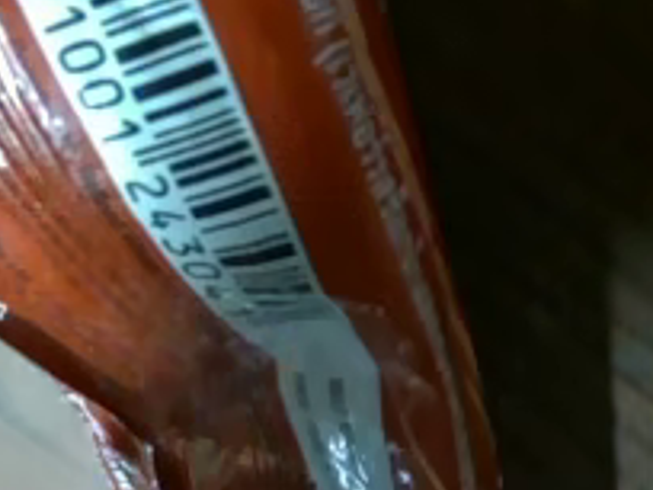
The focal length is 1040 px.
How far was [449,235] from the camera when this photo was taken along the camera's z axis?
0.268 ft

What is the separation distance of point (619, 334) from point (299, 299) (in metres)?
0.03

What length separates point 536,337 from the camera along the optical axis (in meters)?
0.08

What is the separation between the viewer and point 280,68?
0.06 m

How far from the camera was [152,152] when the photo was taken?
6.6 centimetres

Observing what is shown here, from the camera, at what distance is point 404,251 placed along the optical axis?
0.07 meters

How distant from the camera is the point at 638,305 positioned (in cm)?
7.9

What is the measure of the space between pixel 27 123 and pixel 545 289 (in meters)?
0.04

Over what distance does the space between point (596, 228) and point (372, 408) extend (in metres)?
0.02

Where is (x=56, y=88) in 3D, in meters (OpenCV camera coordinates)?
(-0.017, -0.010, 0.065)

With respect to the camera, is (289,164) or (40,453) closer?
(289,164)

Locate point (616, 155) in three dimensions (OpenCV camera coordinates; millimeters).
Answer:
(20, -6, 73)

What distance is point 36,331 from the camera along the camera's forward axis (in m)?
0.08

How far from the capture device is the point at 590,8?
0.223ft

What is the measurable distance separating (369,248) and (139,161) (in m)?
0.02

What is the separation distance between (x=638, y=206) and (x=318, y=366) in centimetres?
2.6

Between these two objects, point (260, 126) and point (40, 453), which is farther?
point (40, 453)

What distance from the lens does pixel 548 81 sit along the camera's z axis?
7.2 centimetres

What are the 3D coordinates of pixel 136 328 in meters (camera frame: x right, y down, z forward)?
(-0.014, 0.006, 0.077)
